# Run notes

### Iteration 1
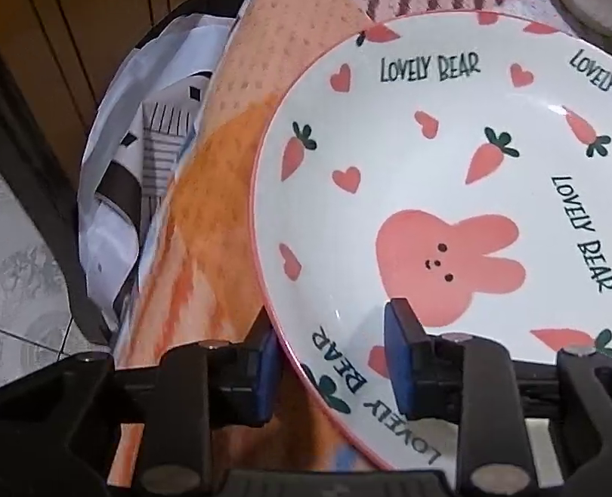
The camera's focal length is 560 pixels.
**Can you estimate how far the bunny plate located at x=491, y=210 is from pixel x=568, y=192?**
The direct distance between pixel x=568, y=192 and the bunny plate located at x=491, y=210 works out to 3.7 cm.

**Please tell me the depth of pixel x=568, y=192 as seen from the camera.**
The distance between the lens and pixel x=568, y=192 is 20.6 cm.


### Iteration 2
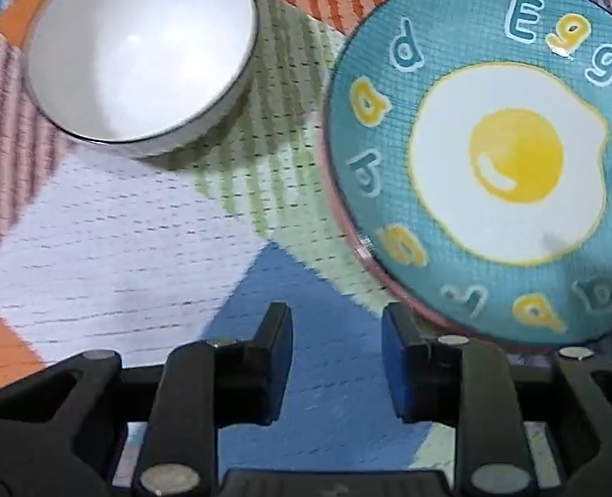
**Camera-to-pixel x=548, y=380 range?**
The distance between the lens and pixel x=548, y=380 is 9.7 cm.

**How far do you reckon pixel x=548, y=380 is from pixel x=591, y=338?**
From pixel x=548, y=380 to pixel x=591, y=338 it is 14.8 cm.

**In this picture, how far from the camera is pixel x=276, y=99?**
The depth of pixel x=276, y=99 is 30.3 cm.

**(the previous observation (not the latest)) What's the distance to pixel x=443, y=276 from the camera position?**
From the lens, pixel x=443, y=276 is about 18.6 cm away.

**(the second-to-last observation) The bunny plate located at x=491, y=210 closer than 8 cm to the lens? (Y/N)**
N.

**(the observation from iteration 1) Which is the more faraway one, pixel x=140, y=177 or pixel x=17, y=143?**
Of pixel x=140, y=177 and pixel x=17, y=143, the camera is farther from pixel x=140, y=177.

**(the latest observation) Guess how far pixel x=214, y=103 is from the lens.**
Pixel x=214, y=103 appears at a camera distance of 24.1 cm.

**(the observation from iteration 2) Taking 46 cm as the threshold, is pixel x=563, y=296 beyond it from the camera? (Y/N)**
N.

